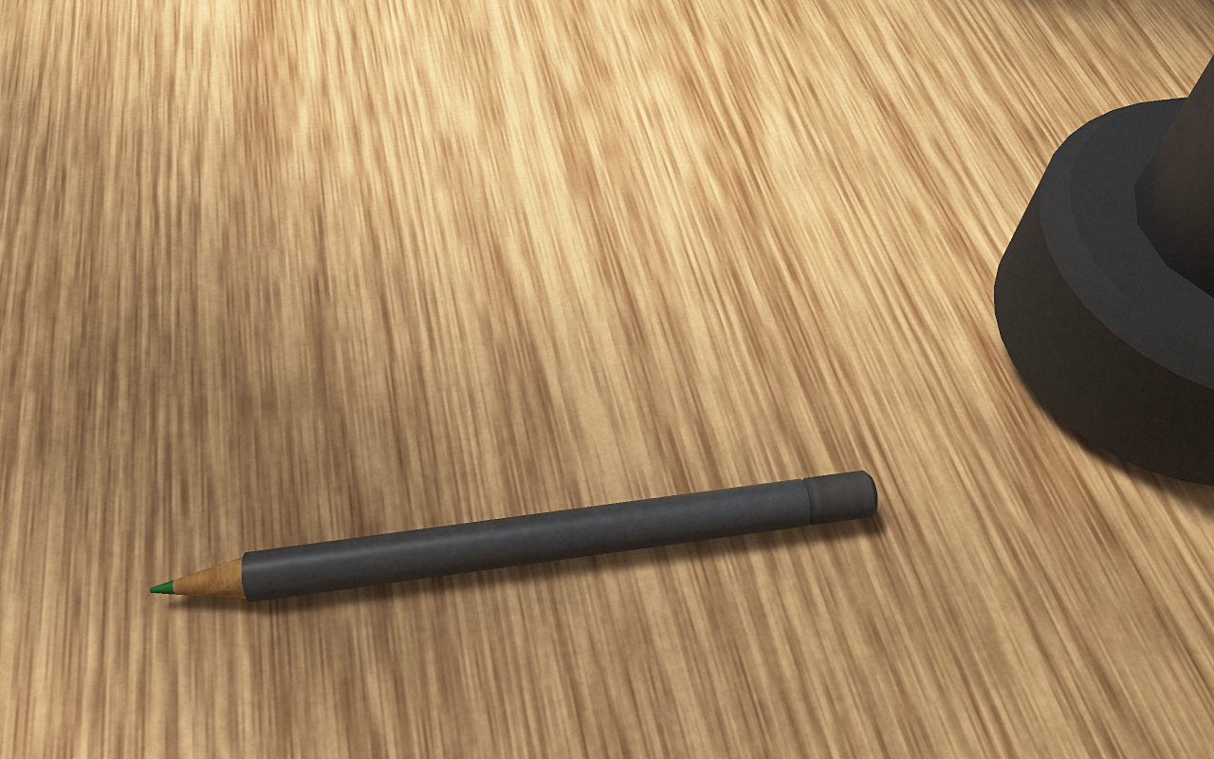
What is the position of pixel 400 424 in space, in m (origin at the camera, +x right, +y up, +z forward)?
(-0.040, -0.009, 0.203)

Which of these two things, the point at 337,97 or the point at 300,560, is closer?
the point at 300,560

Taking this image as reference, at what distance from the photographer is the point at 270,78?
258 mm

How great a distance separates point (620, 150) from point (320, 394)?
91 millimetres

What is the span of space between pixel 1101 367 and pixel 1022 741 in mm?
66

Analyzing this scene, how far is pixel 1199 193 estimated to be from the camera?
0.558 ft

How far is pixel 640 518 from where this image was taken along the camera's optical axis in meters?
0.183

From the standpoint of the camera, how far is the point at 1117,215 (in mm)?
187

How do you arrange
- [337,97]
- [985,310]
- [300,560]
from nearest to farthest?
[300,560] → [985,310] → [337,97]

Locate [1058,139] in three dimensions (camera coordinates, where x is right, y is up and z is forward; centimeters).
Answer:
(10.8, 5.7, 24.7)

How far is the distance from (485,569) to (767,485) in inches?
2.07

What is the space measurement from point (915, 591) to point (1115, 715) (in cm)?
3.7

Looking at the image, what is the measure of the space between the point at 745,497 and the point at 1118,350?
0.069 meters

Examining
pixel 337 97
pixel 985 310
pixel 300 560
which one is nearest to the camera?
pixel 300 560

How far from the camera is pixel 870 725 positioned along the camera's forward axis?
17.2 centimetres

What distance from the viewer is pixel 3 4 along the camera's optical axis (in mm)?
273

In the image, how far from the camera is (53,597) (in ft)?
0.602

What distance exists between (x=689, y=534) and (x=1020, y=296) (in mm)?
80

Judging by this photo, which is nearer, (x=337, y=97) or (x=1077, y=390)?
(x=1077, y=390)

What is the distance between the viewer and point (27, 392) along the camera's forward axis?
207 millimetres

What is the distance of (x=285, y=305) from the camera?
0.219 meters

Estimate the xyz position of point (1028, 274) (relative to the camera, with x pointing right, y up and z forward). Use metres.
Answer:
(0.080, 0.020, 0.197)
